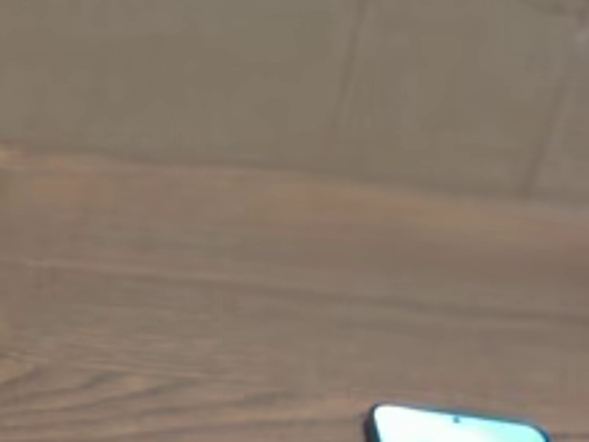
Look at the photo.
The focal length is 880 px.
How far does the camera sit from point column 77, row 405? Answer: approx. 0.366 m
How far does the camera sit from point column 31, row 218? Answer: approx. 0.504 m
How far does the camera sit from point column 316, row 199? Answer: approx. 0.604 m
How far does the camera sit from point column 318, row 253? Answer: approx. 0.537 m
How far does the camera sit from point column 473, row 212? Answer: approx. 0.633 m
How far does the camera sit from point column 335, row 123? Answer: approx. 0.637 m
